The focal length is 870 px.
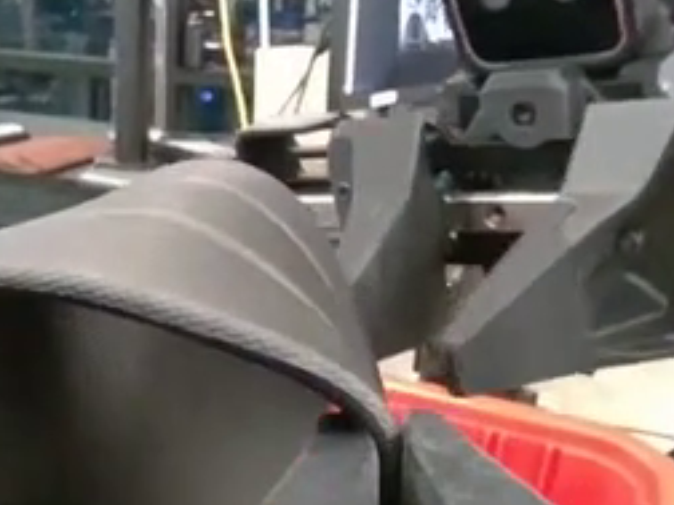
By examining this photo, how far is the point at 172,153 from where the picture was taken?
4.113 ft

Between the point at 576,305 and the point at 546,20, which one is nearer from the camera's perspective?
the point at 576,305

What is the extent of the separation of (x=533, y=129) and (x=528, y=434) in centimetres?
26.7

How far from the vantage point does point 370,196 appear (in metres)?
0.21

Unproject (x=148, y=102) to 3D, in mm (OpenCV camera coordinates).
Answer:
(-275, -216, 1261)

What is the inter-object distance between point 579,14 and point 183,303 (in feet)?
0.51

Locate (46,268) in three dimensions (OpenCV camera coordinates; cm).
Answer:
(-3.4, 0.2, 9.9)

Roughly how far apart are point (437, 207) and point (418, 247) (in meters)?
0.02

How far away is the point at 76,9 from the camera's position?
3552 millimetres

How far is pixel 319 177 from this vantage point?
257 millimetres

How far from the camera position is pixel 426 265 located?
0.22m

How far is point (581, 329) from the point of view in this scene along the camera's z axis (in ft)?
0.57

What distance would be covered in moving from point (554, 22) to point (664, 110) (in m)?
0.04

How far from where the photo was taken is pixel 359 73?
975 millimetres

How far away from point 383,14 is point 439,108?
80.2cm

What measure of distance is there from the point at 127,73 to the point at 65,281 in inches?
47.52

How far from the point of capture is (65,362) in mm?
137

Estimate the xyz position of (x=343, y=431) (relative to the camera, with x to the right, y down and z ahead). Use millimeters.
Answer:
(1, 20, 97)

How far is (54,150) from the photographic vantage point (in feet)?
7.10
